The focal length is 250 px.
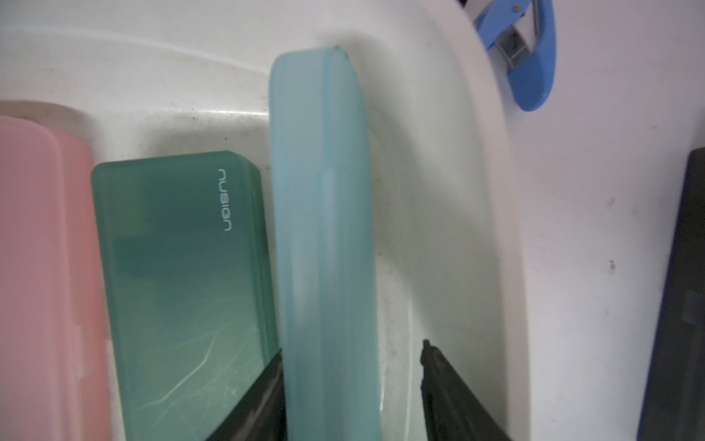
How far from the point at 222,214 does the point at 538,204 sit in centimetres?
18.0

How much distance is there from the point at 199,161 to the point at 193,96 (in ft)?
0.133

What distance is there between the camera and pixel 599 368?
0.162 meters

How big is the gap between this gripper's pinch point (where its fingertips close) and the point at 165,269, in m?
0.087

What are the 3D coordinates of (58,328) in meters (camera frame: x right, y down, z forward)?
(-0.141, 0.049, 0.118)

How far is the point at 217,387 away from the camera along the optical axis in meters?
0.105

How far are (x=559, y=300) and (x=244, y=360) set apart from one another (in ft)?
0.614

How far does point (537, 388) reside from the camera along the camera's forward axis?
159 mm

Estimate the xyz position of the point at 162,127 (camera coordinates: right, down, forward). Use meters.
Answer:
(-0.095, -0.043, 0.124)

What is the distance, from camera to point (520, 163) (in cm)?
15.3

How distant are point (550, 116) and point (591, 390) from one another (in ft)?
0.553

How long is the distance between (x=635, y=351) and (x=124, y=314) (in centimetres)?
29.2

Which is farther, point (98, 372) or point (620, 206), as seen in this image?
point (620, 206)

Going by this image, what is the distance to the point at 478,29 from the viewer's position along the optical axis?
129 millimetres

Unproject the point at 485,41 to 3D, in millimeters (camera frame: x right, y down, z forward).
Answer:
(71, -87, 130)

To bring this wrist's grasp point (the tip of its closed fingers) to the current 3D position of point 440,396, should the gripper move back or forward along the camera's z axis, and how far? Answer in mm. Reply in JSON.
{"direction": "back", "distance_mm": 20}

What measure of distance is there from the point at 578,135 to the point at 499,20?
8.5cm

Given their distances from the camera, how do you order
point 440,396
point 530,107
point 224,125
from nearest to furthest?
1. point 440,396
2. point 224,125
3. point 530,107

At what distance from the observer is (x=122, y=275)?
99 millimetres

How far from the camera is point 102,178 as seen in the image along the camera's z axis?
0.103 metres

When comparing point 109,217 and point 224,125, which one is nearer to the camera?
point 109,217

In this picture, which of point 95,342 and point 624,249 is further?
point 624,249

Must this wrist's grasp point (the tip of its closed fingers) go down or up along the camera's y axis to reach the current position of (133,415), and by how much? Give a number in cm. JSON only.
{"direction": "down", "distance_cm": 2.5}

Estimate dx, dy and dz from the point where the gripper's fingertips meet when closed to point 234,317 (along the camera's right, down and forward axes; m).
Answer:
(-0.055, -0.013, 0.009)

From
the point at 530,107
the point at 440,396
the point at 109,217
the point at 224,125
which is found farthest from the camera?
the point at 530,107

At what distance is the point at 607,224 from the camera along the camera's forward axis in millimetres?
159

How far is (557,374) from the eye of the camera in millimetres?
160
